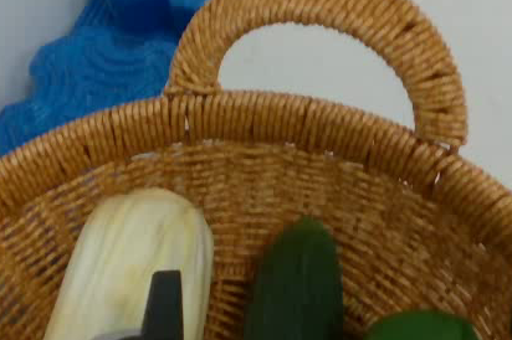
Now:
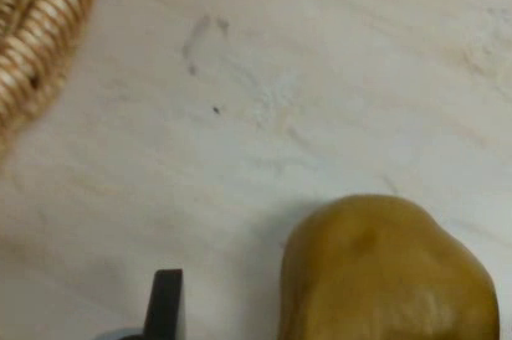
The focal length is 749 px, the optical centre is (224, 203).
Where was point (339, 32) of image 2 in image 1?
out of view
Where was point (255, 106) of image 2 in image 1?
out of view
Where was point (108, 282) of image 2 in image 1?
out of view
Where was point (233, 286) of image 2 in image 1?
out of view
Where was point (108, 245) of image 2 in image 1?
out of view
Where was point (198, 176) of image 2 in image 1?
out of view
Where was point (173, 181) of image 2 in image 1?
out of view
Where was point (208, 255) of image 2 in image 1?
out of view
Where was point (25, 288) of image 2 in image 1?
out of view
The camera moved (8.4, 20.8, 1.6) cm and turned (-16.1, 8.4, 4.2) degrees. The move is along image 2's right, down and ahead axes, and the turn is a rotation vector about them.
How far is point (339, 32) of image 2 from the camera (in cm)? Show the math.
In image 1: out of view, so can't triangulate
Depth by eye ≈ 26.5 cm
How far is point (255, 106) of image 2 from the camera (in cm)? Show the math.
In image 1: out of view, so can't triangulate
Depth by eye ≈ 26.0 cm
